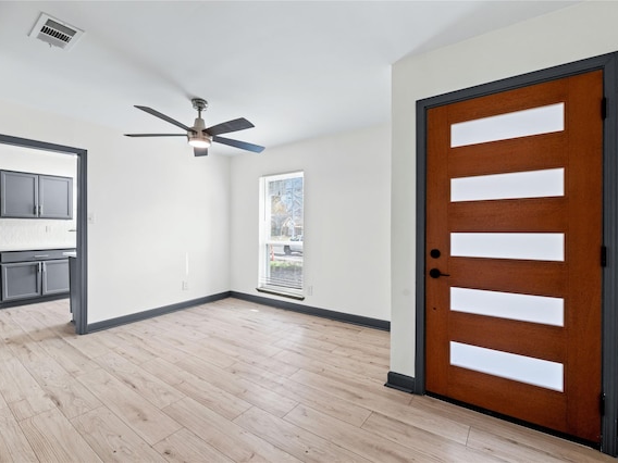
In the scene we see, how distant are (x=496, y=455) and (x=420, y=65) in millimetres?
2657

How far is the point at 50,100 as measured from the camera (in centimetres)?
300

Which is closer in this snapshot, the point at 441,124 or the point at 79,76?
the point at 441,124

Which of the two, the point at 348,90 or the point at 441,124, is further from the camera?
the point at 348,90

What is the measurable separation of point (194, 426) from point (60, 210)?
5518 mm

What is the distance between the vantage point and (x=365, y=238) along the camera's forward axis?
3731 millimetres

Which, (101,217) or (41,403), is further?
(101,217)

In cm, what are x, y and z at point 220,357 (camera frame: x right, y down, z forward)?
(-88, 126, 287)

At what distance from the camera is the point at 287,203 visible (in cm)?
465

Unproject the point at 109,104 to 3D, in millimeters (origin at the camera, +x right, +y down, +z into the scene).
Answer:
(-2109, -1344, 3067)

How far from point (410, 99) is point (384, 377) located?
2.34m

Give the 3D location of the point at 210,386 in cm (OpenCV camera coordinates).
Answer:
(-80, 127, 233)

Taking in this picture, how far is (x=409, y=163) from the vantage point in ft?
7.30

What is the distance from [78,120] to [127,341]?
271 cm

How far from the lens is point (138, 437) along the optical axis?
1765 mm

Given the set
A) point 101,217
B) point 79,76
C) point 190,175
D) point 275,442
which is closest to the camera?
point 275,442

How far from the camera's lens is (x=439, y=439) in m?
1.70

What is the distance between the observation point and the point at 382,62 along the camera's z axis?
2.28m

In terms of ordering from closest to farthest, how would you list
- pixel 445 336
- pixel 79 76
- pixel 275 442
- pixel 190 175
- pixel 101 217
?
pixel 275 442
pixel 445 336
pixel 79 76
pixel 101 217
pixel 190 175

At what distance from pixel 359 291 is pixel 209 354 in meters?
1.96

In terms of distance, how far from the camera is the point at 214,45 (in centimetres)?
207

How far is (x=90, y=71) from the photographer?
2420 mm

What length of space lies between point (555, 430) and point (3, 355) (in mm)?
4728
